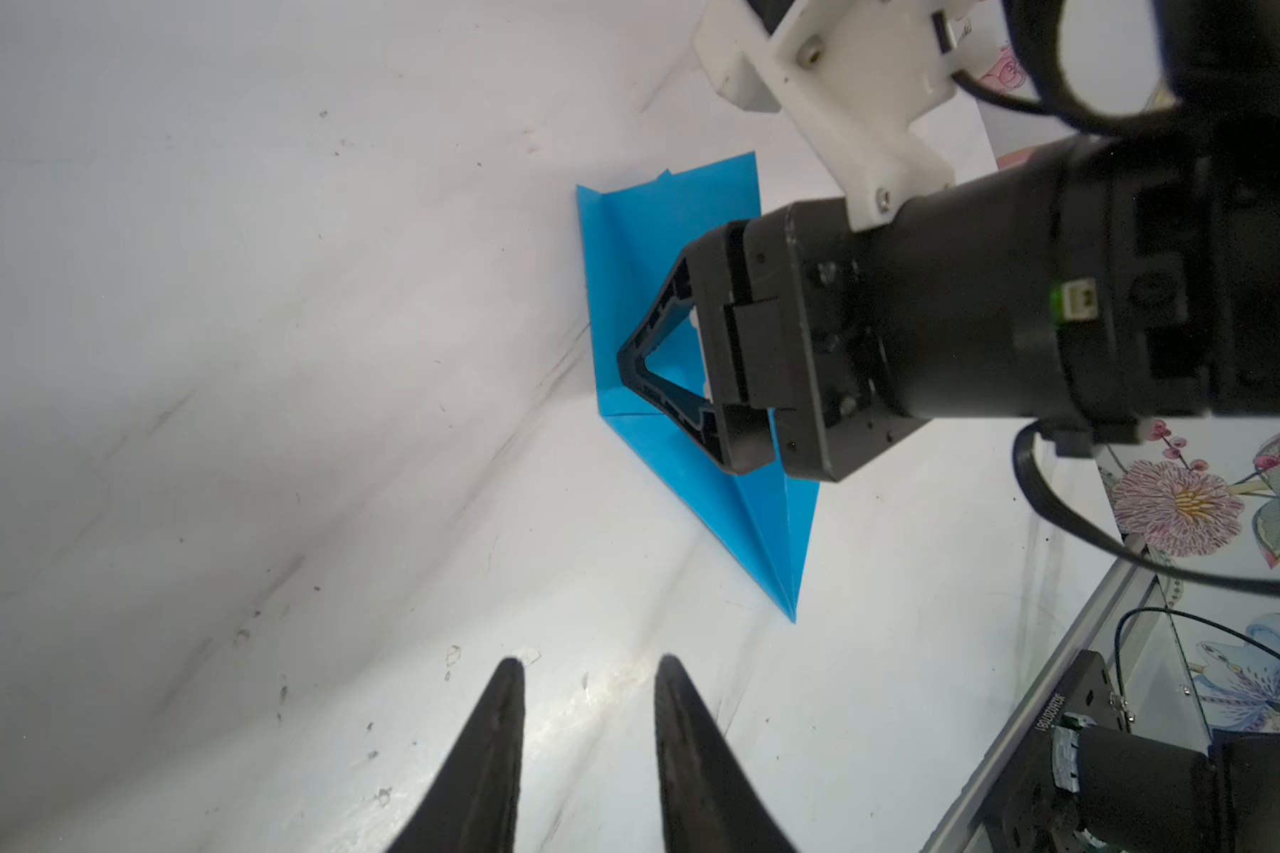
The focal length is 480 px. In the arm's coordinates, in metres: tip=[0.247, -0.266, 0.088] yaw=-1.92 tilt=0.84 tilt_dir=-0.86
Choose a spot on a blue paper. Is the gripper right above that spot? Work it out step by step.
Blue paper: pixel (756, 525)
Going straight down, the gripper lands at: (476, 630)
Gap right in the image ≈ 0.130 m
Gap up in the image ≈ 0.034 m
Image right, in the arm's axes = (cos(yaw), sin(yaw)) = (cos(-1.92), sin(-1.92)) = (-0.342, -0.940)
Image up, in the arm's axes = (-sin(yaw), cos(yaw)) = (0.940, -0.342)
Move = gap right * image right + gap up * image up = 0.130 * (-0.342, -0.940) + 0.034 * (0.940, -0.342) = (-0.013, -0.134) m
Target = tip + move = (0.247, -0.266) + (-0.013, -0.134) = (0.234, -0.400) m
Length of the move = sqrt((-0.013)^2 + (-0.134)^2) = 0.135 m
Lined up (within 0.02 m)? 0.135 >= 0.02, so no
